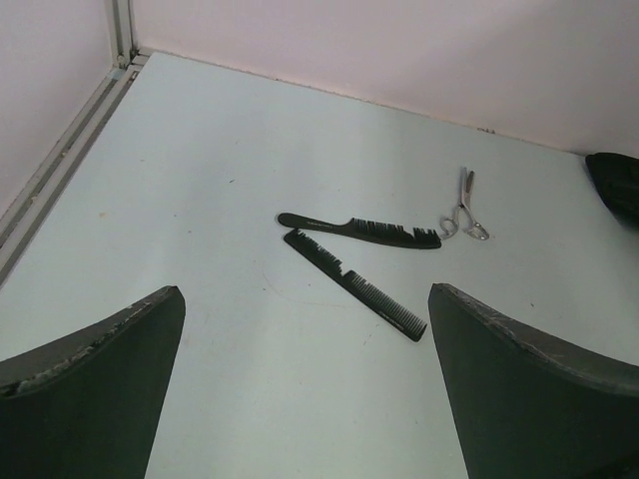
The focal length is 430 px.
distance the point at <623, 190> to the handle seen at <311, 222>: 21 inches
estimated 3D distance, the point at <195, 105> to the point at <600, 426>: 25 inches
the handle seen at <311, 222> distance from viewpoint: 20 inches
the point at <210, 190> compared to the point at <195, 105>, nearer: The point at <210, 190>
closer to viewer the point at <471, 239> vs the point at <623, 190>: The point at <471, 239>
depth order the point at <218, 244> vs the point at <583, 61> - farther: The point at <583, 61>
